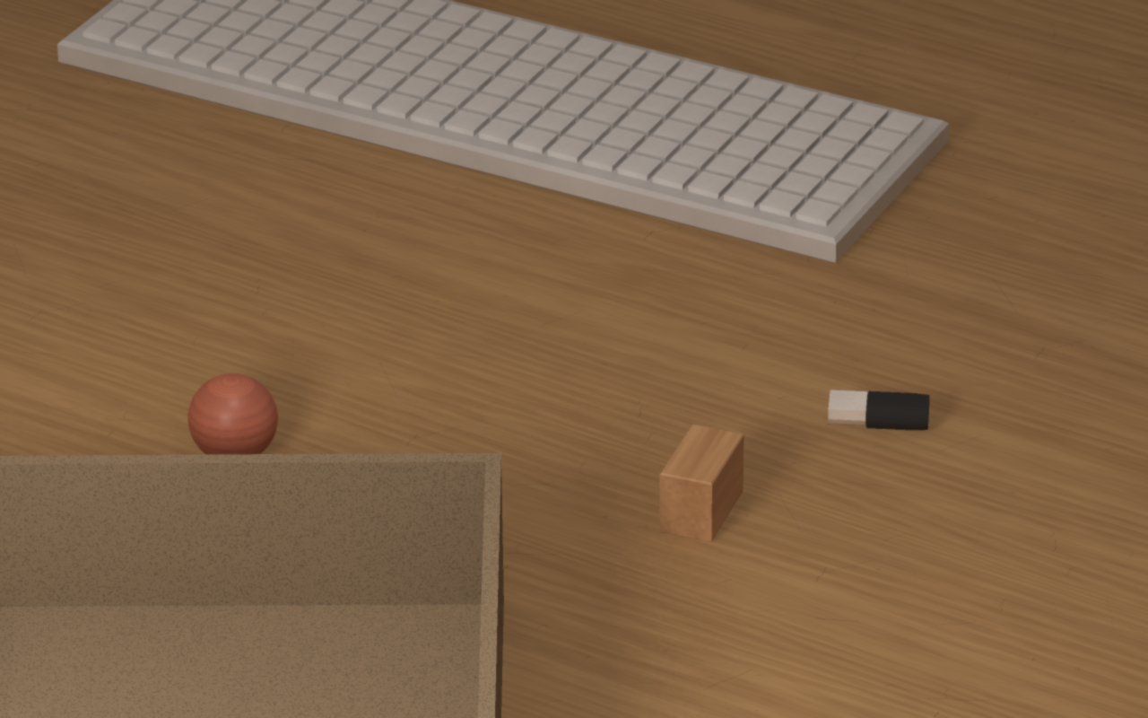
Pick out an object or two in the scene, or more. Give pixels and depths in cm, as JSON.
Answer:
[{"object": "block", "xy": [701, 483], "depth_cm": 210.4}, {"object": "ball", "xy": [232, 415], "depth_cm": 214.9}]

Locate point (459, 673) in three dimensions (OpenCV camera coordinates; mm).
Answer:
(-47, 130, 2034)

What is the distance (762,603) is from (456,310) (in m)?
0.274

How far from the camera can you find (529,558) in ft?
6.923

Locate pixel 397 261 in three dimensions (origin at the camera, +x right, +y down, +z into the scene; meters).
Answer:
(-0.083, -0.046, 2.321)

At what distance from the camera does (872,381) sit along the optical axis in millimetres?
2228

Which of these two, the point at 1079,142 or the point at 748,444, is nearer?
the point at 748,444

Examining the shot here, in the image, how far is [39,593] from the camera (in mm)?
2074

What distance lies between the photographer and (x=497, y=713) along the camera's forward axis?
1.932 meters

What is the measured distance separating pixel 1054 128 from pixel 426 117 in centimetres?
31.0

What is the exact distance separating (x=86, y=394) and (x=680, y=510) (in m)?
0.292

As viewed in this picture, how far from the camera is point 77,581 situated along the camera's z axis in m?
2.070

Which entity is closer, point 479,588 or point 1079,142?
point 479,588

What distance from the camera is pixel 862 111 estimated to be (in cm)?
240.6

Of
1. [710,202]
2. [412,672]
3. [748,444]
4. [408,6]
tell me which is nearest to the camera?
[412,672]

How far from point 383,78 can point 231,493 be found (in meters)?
0.440

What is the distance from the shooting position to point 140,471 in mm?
2041

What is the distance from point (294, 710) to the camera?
6.604 feet
